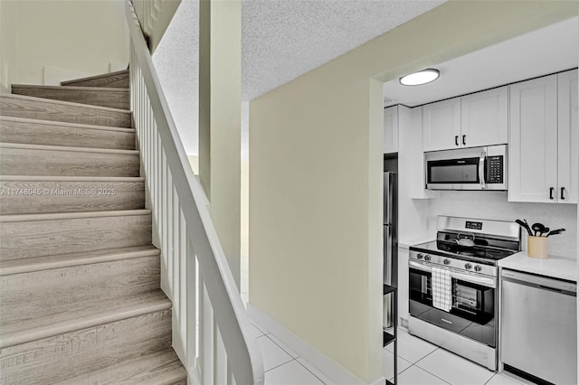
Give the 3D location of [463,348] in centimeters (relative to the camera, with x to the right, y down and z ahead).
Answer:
(154, 138, 272)

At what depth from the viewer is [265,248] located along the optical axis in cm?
324

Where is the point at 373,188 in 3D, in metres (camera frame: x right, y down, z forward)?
(0.58, -0.03, 2.12)

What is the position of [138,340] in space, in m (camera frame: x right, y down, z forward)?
(-0.64, 0.63, 1.31)

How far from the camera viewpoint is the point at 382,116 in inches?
84.7

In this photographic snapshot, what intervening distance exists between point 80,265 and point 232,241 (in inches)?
27.8

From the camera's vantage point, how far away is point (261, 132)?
3273 mm

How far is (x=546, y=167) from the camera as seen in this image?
8.17ft

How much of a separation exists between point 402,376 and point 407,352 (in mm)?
421

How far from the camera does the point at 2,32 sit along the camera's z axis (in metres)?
2.42

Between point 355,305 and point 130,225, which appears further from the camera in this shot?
point 355,305

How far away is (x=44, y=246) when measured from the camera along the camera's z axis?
4.72 feet

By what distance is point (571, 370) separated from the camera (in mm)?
2172

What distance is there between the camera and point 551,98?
97.2 inches

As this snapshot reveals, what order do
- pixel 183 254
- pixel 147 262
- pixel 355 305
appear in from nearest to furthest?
pixel 183 254, pixel 147 262, pixel 355 305

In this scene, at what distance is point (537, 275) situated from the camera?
234cm

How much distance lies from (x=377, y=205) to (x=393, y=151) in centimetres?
144

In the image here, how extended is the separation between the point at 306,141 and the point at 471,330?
2186 millimetres

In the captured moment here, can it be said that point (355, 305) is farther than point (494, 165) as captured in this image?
No

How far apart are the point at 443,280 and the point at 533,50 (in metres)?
1.97

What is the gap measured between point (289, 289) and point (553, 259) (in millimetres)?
2270

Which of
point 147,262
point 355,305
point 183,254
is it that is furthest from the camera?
point 355,305

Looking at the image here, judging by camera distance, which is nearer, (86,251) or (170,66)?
(86,251)
